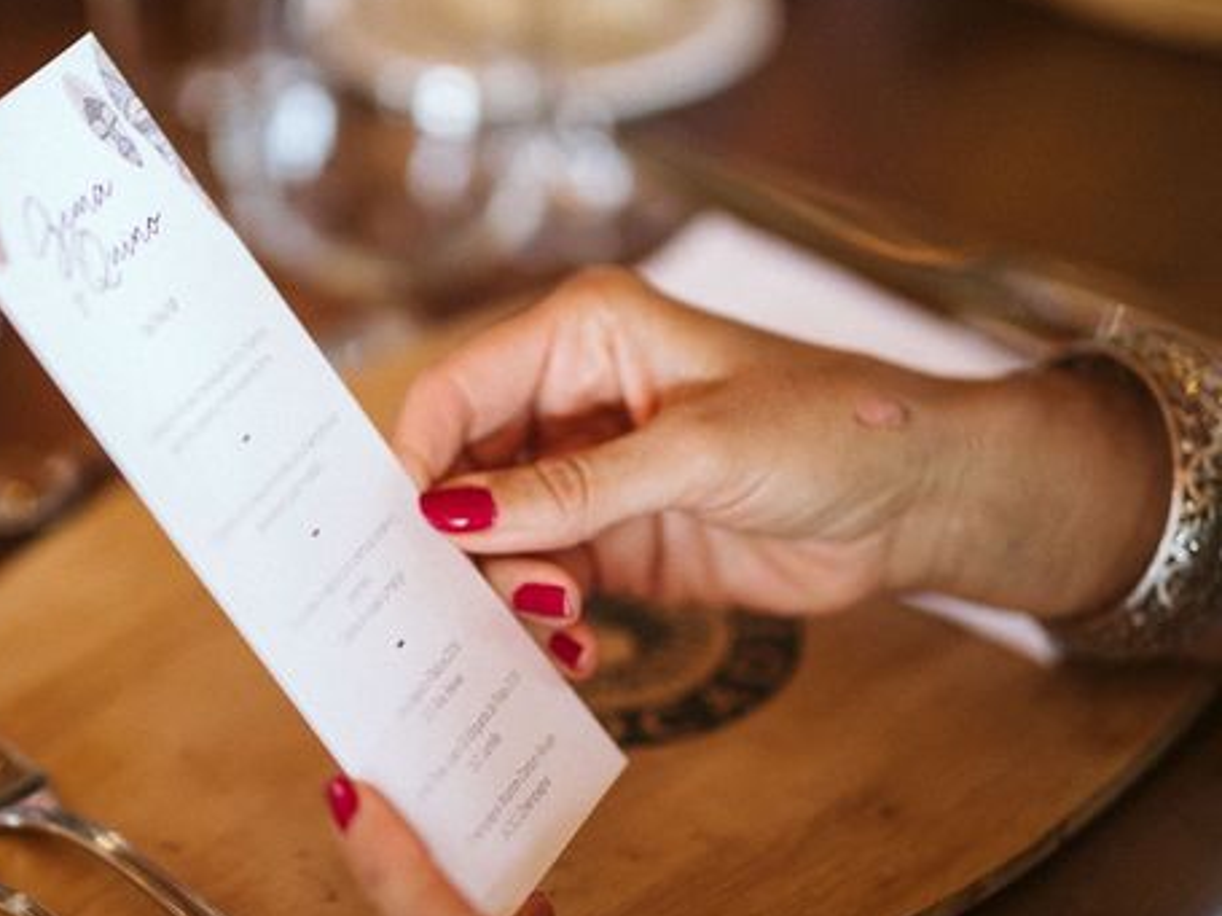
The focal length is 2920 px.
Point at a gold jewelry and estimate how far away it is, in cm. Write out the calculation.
Location: (1191, 503)
Opposite edges: (1156, 656), (1177, 331)
Span in the image = √((1177 − 1156)² + (656 − 331)²) = 326 px
True span ≈ 7.7 cm
Distance from the camera = focal length × true span ÷ span in the image = 2920 × 7.7 ÷ 326 = 69.0 cm
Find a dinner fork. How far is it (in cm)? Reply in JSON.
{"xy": [25, 799], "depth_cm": 65.7}
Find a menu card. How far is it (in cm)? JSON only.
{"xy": [264, 471], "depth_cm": 58.1}
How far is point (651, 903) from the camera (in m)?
0.639
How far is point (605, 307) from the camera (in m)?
0.685
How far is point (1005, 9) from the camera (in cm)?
104.6
